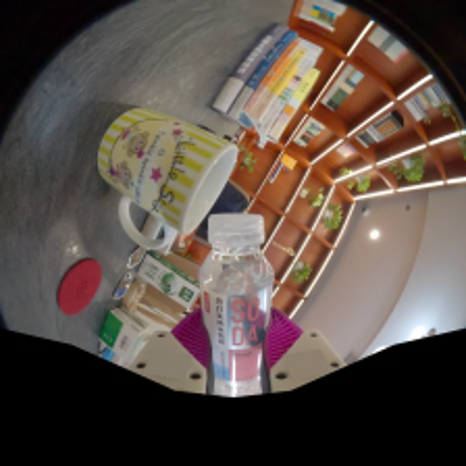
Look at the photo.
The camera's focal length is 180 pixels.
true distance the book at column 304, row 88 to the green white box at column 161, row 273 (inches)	18.7
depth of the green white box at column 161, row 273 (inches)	12.9
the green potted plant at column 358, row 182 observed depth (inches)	70.2
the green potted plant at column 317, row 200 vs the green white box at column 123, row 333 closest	green white box
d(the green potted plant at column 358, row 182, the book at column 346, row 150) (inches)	17.4
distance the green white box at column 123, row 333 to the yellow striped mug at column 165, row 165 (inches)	12.6
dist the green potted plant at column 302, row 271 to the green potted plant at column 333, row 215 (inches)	34.2
